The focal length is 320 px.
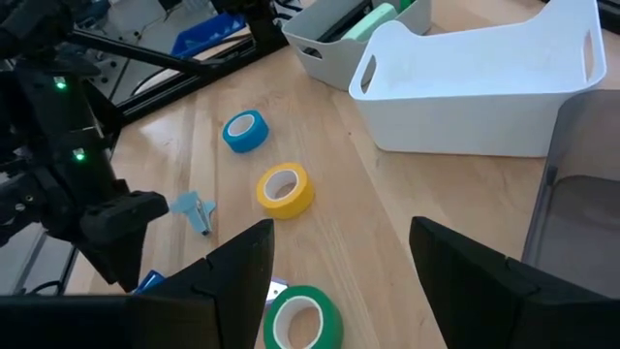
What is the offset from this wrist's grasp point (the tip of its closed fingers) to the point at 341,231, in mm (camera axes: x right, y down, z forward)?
(19, 35, 201)

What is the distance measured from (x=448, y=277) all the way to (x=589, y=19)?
11.97 inches

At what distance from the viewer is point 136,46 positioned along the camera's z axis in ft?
1.824

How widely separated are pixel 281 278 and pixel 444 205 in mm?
167

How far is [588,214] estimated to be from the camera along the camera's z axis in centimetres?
23.7

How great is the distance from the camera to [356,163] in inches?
14.01

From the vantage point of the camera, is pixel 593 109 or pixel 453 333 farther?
pixel 593 109

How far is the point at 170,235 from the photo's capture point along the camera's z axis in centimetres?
39.9

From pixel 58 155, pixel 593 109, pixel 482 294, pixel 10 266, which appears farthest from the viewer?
pixel 10 266

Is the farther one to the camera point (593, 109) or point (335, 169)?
point (335, 169)

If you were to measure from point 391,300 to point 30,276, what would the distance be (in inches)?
99.34

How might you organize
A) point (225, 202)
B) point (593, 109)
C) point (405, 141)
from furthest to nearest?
point (225, 202) > point (405, 141) > point (593, 109)

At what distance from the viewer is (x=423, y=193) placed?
302 mm

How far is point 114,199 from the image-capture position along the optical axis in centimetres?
26.0

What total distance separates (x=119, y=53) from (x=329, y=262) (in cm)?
53.4

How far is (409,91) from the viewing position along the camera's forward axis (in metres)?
0.389

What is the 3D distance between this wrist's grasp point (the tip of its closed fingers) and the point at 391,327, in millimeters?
172

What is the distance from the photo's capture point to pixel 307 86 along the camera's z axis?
49.1cm

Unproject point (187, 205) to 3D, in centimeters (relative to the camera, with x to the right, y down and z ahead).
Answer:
(-14.3, 3.2, 35.9)

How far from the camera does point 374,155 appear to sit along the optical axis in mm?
354

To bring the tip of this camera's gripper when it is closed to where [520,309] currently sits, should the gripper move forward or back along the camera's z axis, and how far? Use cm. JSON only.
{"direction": "back", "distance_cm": 5.2}

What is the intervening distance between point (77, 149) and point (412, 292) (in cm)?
29.7

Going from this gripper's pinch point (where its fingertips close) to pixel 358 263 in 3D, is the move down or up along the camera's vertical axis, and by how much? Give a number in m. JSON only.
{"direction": "down", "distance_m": 0.059}

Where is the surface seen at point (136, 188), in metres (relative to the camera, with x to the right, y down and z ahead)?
(-0.279, 0.019, 0.495)

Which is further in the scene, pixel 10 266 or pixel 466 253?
pixel 10 266

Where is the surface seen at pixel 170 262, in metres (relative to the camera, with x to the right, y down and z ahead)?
(-0.167, 0.101, 0.369)

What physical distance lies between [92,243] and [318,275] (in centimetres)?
18.6
